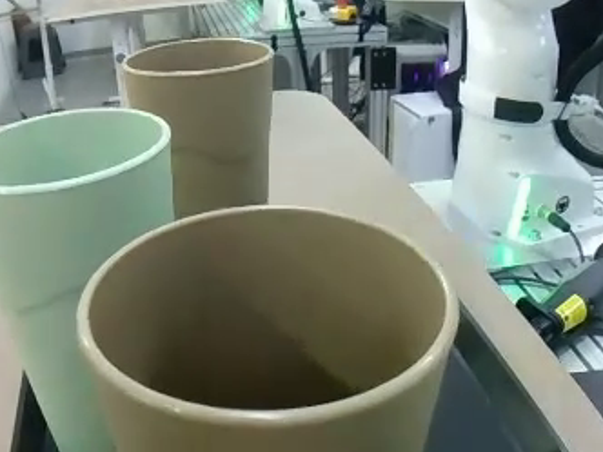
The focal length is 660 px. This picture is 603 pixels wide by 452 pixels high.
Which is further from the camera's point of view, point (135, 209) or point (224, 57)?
point (224, 57)

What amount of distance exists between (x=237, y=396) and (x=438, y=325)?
0.275ft

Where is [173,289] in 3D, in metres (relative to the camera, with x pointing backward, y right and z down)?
(-0.181, -0.036, 0.018)

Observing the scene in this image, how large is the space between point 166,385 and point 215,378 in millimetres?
19

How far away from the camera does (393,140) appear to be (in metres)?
2.284

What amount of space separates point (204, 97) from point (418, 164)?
1.871 m

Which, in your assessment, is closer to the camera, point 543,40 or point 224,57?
point 224,57

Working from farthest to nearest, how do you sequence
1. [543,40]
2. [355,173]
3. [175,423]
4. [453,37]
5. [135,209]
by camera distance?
[453,37], [543,40], [355,173], [135,209], [175,423]

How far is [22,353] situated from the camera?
0.250 metres

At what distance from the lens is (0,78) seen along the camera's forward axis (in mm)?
3892

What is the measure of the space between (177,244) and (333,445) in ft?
0.267

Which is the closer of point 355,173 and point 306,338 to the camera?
point 306,338

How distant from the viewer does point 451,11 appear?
2355mm

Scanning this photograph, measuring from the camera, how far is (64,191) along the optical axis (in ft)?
0.676

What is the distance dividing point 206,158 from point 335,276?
0.181m

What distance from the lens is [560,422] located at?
32.4cm

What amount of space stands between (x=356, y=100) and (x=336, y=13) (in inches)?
16.05

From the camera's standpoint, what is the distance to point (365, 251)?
0.591 feet

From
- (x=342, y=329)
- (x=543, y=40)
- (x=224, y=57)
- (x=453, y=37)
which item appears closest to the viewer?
(x=342, y=329)

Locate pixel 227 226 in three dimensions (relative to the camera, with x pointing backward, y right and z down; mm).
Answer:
(-186, -21, 0)

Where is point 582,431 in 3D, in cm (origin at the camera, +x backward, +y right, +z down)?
(-31.7, 15.2, 10.5)

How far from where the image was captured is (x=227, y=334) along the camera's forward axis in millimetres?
196

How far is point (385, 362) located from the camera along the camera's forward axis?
18.5 cm
